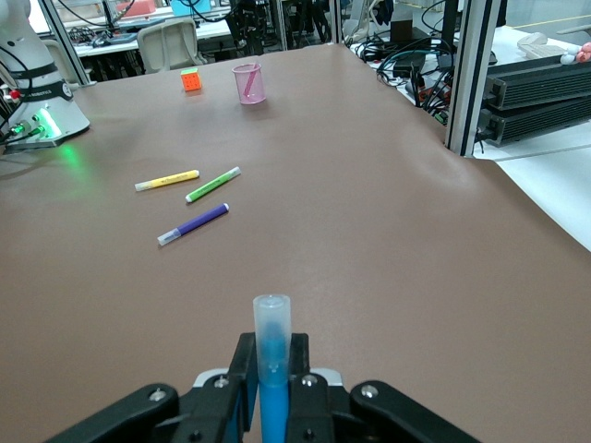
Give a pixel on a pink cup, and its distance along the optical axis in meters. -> x=248, y=83, 1.07 m
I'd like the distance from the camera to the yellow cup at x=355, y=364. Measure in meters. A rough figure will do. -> I can't tell, because I don't see any yellow cup.
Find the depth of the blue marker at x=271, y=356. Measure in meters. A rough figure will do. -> Looks like 0.15 m.
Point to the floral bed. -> I can't see the floral bed here.
